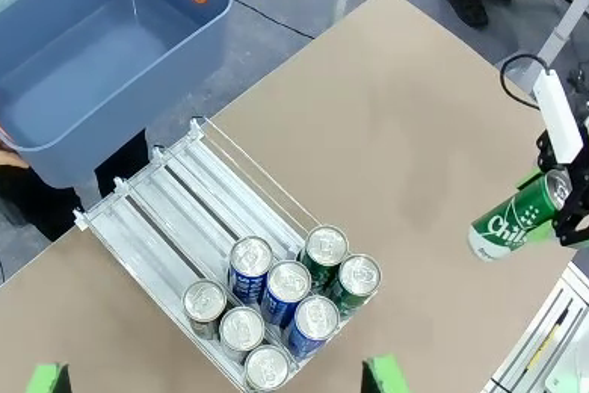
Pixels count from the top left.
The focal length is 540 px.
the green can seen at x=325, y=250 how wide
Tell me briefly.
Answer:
Looks like 0.048 meters.
